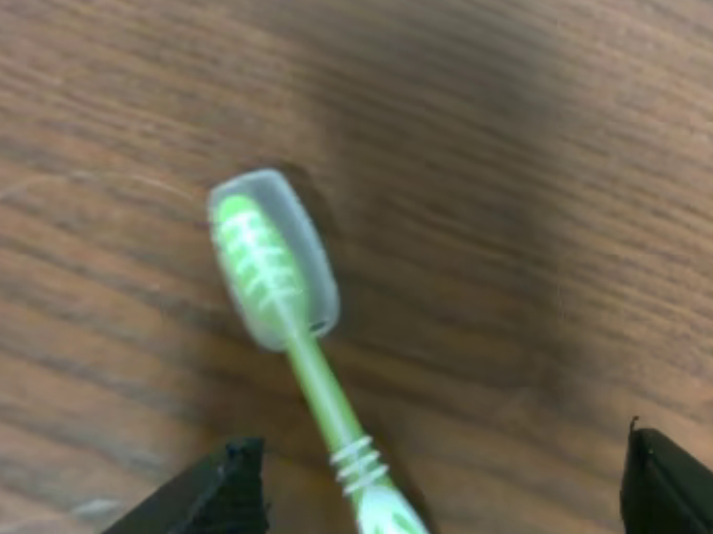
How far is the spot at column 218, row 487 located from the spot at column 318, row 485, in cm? About 7.0 cm
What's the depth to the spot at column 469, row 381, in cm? About 16.1 cm
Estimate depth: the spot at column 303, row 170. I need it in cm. About 17.0 cm
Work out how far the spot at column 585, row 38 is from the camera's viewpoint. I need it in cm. About 19.2 cm
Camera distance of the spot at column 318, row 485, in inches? About 6.0 in
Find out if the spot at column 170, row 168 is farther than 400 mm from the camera No
